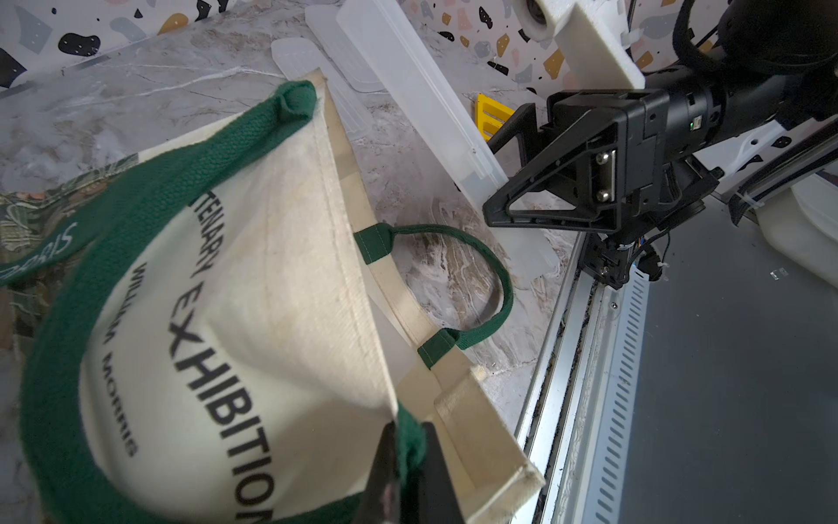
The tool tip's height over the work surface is two hundred twenty-two millimetres.
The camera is three hundred twenty-seven millimetres above the work surface.
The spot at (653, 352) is zero millimetres above the work surface.
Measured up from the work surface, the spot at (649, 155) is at two hundred forty-seven millimetres.
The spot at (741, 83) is two hundred seventy-three millimetres above the work surface.
